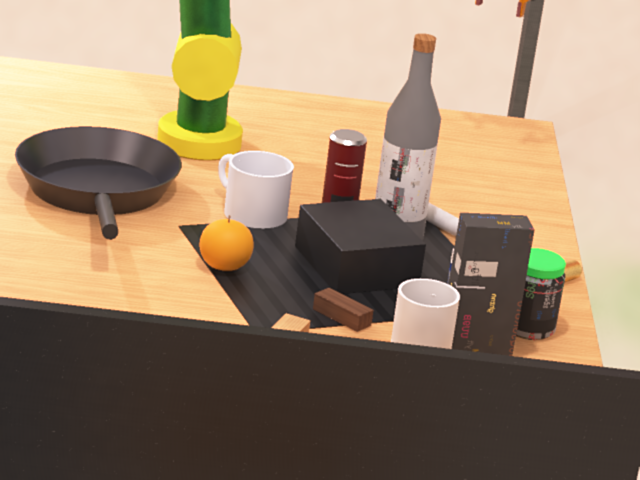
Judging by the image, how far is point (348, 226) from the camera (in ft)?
8.43

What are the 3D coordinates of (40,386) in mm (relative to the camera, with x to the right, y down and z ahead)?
(-318, 166, 2160)

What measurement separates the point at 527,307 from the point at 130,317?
22.85 inches

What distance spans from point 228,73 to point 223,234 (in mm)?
398

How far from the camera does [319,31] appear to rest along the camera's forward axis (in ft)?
19.34

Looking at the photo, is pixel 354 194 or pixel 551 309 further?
pixel 354 194

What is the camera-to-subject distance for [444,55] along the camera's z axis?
5.83m

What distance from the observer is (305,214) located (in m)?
2.60

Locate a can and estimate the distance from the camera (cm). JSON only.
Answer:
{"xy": [344, 166], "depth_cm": 267.5}

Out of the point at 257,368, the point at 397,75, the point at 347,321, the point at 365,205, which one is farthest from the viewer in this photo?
the point at 397,75

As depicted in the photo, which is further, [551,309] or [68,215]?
[68,215]

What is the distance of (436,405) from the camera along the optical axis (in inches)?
84.73

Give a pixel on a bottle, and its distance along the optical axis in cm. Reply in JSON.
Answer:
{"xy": [411, 141], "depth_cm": 261.3}

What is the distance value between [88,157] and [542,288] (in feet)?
2.52

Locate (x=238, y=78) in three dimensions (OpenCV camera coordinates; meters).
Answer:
(-0.233, -0.463, 5.445)

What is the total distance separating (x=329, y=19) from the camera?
6.01 metres

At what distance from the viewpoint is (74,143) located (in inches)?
111.41

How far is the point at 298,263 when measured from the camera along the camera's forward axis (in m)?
2.60

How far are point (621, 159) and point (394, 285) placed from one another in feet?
9.09
